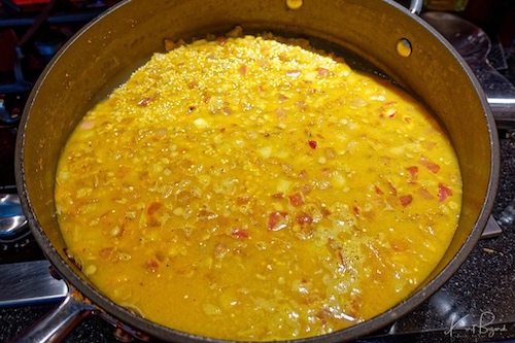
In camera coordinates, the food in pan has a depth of 18 inches.
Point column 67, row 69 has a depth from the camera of 20 inches.
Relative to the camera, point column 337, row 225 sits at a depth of 18 inches.
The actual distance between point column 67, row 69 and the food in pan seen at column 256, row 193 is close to 6 inches.
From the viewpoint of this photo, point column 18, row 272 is 19 inches away.
